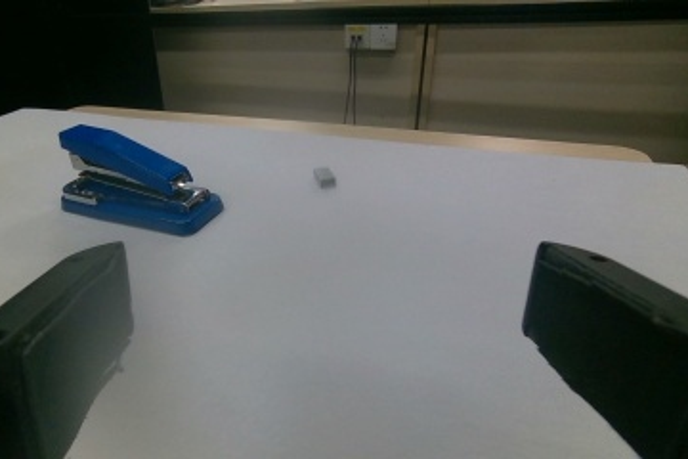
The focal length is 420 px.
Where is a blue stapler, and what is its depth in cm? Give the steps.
Position in the image: (129, 188)
Edge pixels: (130, 225), (146, 148)
Size in pixels = √((146 − 130)² + (225 − 148)²) = 79 px
Physical size ≈ 5.8 cm
Depth = focal length × physical size / size in pixels = 420 × 5.8 / 79 = 30.8 cm
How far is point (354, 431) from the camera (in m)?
0.159
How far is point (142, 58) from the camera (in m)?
1.298
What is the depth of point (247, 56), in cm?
156.1
